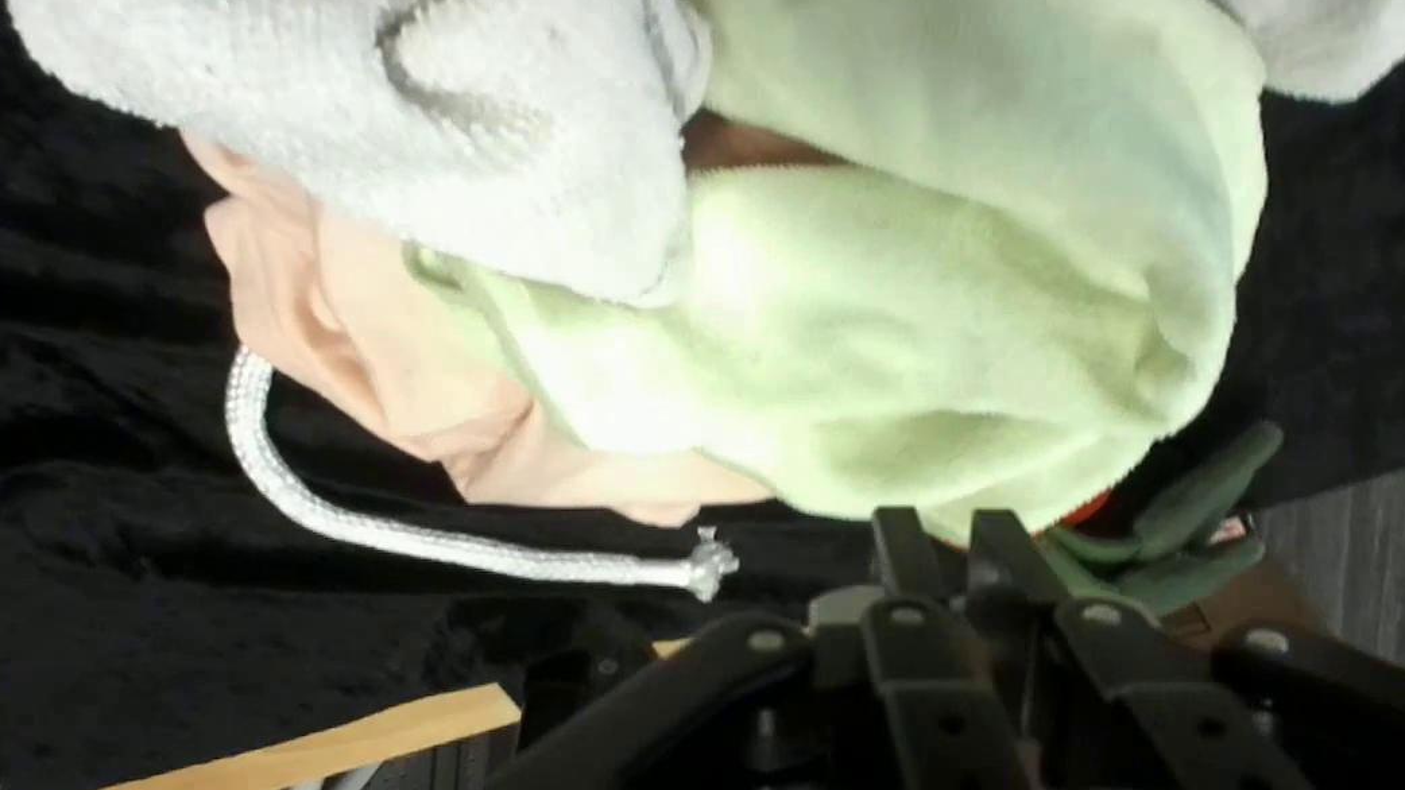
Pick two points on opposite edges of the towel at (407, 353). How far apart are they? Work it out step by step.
Real size ≈ 19.1 cm
Edge pixels: (207, 217), (661, 525)
Size in the image = √((661 − 207)² + (525 − 217)²) = 549 px
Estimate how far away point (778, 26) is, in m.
0.254
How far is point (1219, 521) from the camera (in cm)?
39.5
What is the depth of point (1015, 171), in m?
0.263
